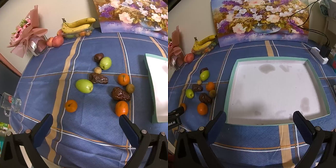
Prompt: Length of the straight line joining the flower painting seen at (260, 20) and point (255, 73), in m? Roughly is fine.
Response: ~0.33m

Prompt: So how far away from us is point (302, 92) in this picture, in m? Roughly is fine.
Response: ~0.21m

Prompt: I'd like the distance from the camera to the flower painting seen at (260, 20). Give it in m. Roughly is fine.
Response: ~0.34m

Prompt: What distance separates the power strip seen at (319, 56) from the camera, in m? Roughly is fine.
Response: ~0.27m

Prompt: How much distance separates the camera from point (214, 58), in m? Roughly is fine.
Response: ~0.38m

